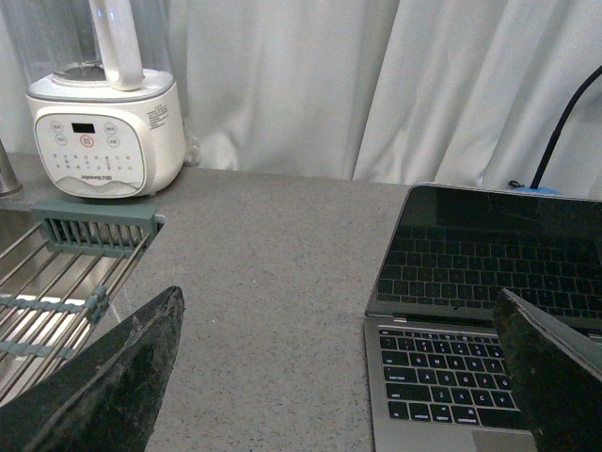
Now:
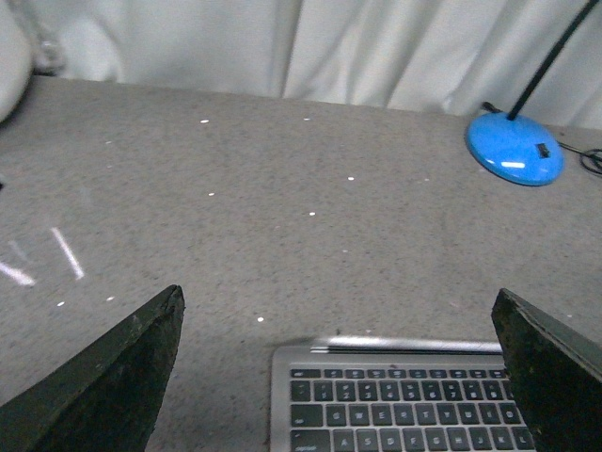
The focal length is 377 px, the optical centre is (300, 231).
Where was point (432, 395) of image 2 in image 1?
[496, 354]
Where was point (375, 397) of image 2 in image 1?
[449, 351]
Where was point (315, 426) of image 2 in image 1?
[402, 365]
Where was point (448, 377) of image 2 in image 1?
hidden
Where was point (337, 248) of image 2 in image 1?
hidden
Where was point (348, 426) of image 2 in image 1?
[429, 367]
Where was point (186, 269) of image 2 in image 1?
[293, 271]
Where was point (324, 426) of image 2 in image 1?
[410, 365]
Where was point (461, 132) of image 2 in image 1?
hidden
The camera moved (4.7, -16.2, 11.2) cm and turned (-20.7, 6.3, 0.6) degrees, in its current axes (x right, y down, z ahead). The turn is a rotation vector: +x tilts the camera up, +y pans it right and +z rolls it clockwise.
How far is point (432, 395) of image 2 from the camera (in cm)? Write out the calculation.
Match in image 1: (496, 354)
Lens distortion: small
With the camera's turn undone = (496, 354) rotated by (20.7, -6.3, -0.6) degrees = (439, 210)
Disparity in y = 210 − 395 = -185 px
Pixels from centre = 210 − 231 = -21 px
Depth = (focal length × move down − pixels from centre × move ahead) ÷ disparity = (377 × (-16.2) − (-21) × 11.2) ÷ (-185) = (-6107.4 − (-235.2)) ÷ (-185) = -5872.2 ÷ (-185) = 31.7 cm
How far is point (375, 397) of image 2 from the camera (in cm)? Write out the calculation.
Match in image 1: (449, 351)
Lens distortion: small
With the camera's turn undone = (449, 351) rotated by (20.7, -6.3, -0.6) degrees = (398, 208)
Disparity in y = 208 − 397 = -189 px
Pixels from centre = 208 − 231 = -23 px
Depth = (focal length × move down − pixels from centre × move ahead) ÷ disparity = (377 × (-16.2) − (-23) × 11.2) ÷ (-189) = (-6107.4 − (-257.6)) ÷ (-189) = -5849.8 ÷ (-189) = 31.0 cm
